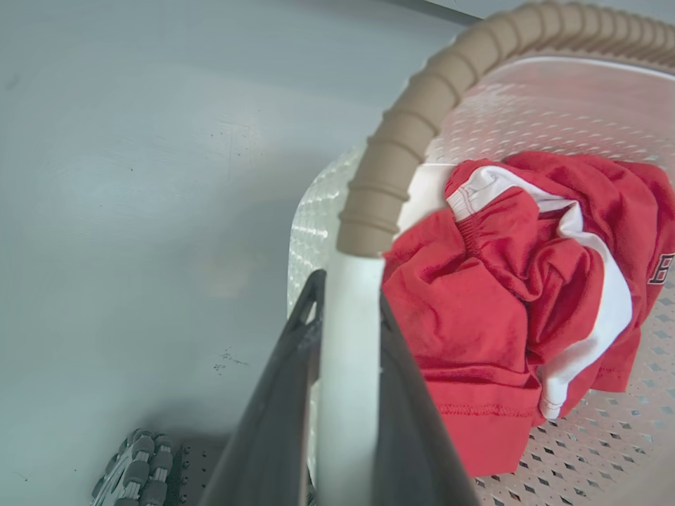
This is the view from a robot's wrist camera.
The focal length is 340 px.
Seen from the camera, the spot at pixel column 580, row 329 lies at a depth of 16.5 centimeters.
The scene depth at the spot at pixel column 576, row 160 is 19.4 centimeters.
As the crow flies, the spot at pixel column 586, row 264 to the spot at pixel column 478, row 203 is 6.0 centimeters.
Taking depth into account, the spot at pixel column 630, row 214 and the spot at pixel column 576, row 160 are 4.1 centimeters apart.
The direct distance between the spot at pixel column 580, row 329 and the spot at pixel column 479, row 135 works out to 11.3 centimeters.
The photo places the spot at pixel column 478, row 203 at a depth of 18.2 centimeters.
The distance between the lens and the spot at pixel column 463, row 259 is 18.0 centimeters.
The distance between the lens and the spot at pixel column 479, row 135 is 18.8 centimeters.
